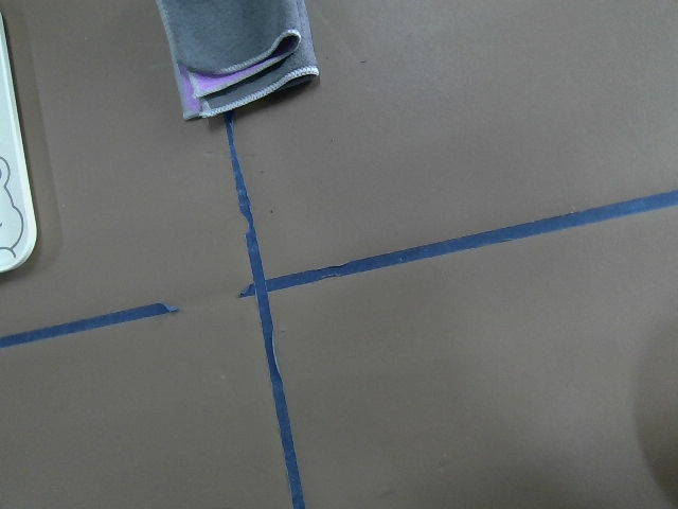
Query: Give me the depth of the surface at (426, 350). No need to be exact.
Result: about 365 mm
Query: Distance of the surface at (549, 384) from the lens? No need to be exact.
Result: about 346 mm
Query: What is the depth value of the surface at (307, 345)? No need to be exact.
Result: about 385 mm
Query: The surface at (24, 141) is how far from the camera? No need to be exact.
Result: about 450 mm
